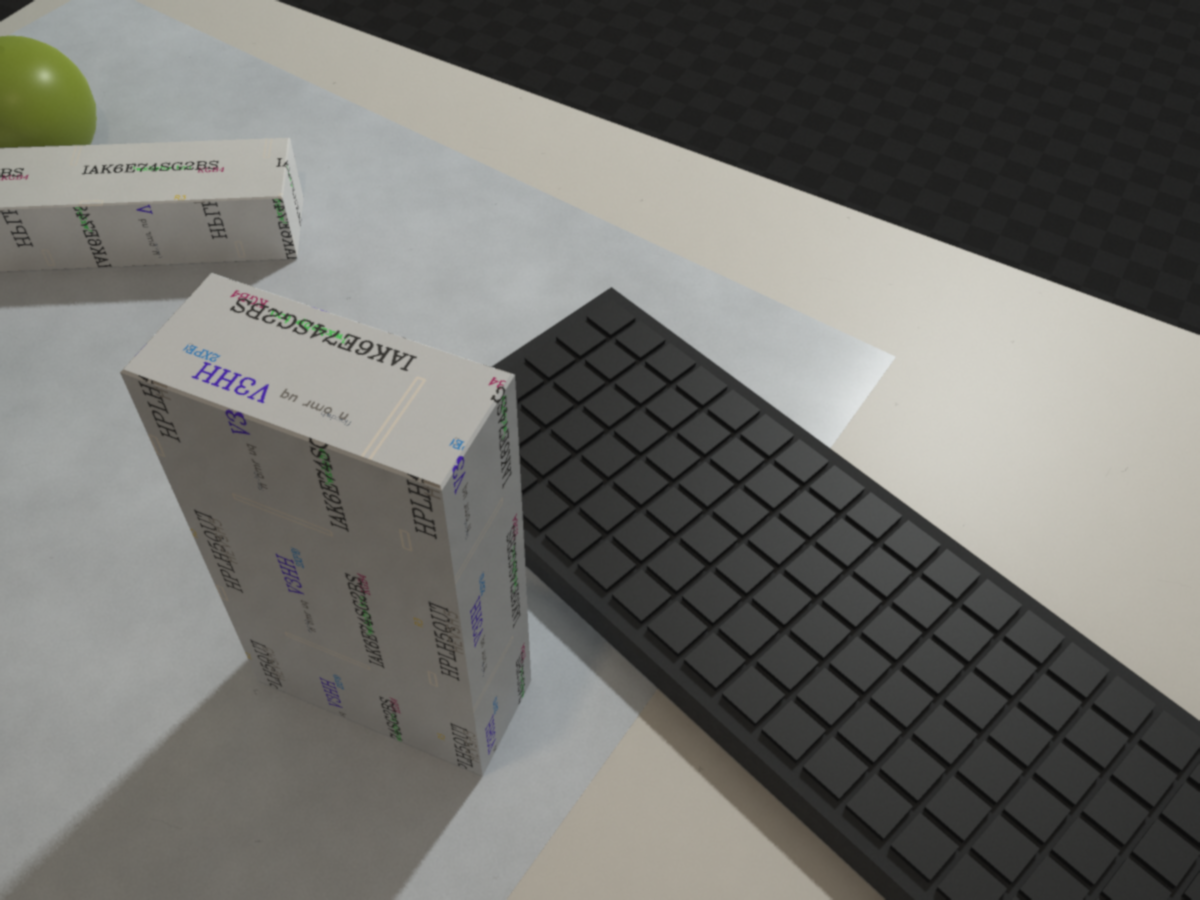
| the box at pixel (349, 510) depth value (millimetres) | 312 |
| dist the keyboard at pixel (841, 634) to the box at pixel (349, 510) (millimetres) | 210 |
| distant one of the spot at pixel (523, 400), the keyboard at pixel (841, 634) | spot at pixel (523, 400) |
